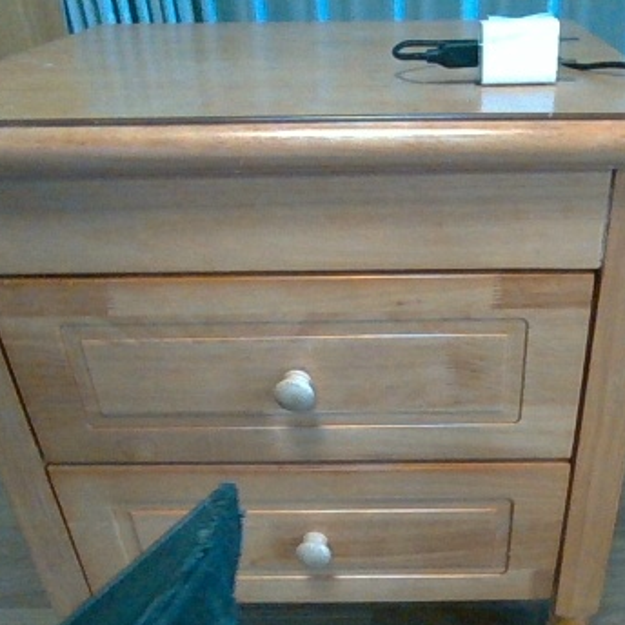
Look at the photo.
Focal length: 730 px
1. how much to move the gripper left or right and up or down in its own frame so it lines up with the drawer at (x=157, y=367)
left by 6.8 in, down by 7.0 in
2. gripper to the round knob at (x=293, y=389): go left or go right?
left
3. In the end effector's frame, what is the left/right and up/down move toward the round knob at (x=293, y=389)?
left by 3.2 in, down by 7.2 in
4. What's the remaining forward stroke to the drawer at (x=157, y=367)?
12.5 in
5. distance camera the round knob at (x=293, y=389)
17.7 in
